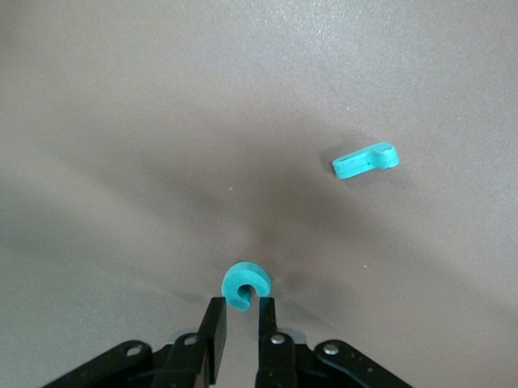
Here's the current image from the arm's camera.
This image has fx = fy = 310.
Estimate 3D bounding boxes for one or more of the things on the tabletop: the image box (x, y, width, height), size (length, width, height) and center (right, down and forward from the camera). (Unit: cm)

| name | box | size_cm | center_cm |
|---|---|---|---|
| turquoise plastic clip | [332, 142, 67, 37] | [2.5, 1.0, 1.5] | [4.5, -1.4, 13.5] |

